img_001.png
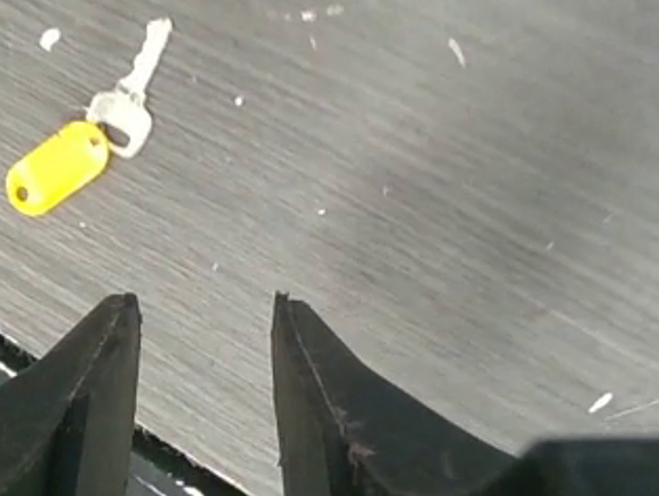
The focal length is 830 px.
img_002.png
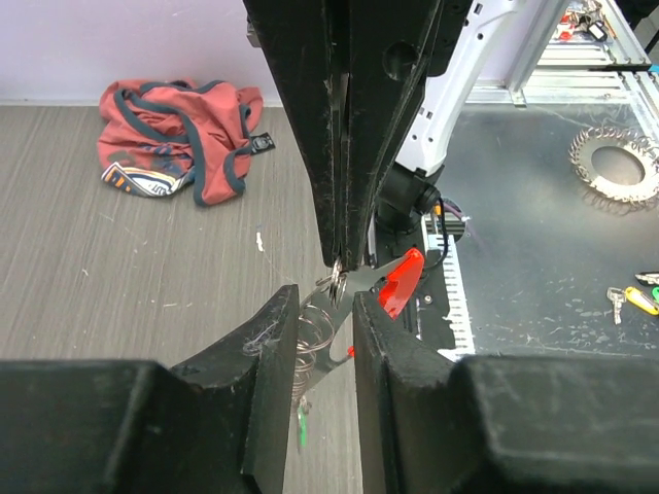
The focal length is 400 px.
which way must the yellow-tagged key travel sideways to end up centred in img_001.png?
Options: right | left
right
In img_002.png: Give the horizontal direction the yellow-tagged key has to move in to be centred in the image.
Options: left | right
left
